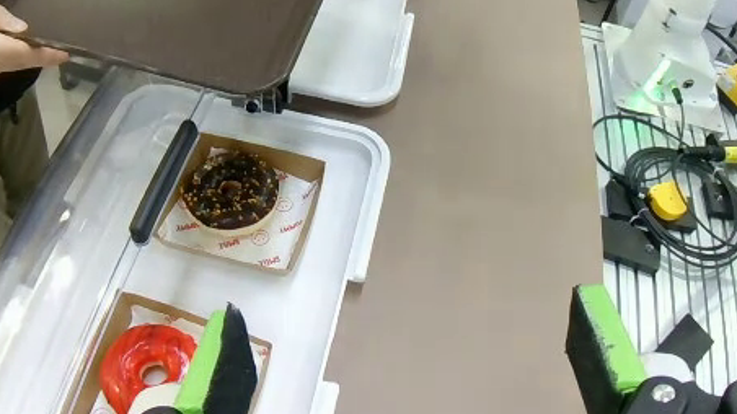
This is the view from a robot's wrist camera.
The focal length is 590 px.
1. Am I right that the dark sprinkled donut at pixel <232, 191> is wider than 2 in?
yep
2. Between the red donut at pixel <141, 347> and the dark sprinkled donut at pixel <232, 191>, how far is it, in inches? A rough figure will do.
7 in
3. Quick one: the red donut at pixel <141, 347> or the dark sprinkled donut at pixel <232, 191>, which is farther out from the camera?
the dark sprinkled donut
